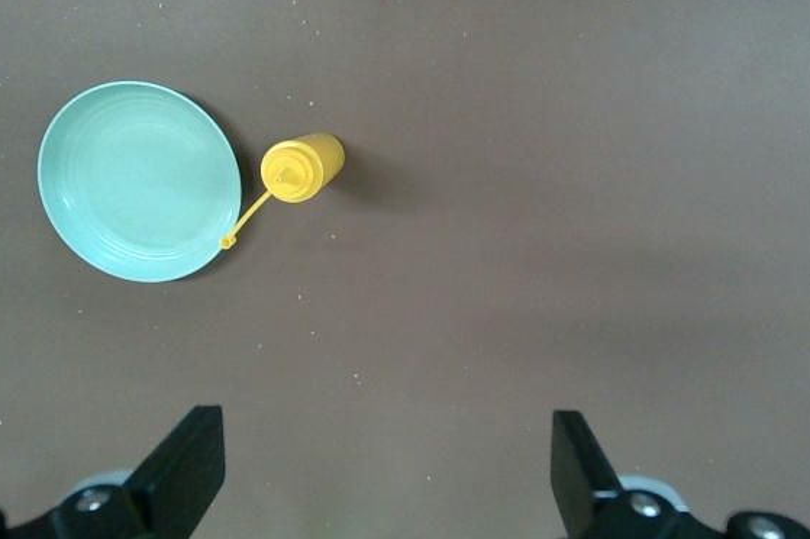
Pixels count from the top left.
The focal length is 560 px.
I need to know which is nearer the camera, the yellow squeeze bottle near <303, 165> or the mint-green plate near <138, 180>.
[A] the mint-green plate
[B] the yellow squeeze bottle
[B]
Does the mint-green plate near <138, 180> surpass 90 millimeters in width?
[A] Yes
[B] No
[A]
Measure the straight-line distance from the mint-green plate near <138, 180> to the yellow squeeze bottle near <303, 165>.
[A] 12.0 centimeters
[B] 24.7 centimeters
[B]
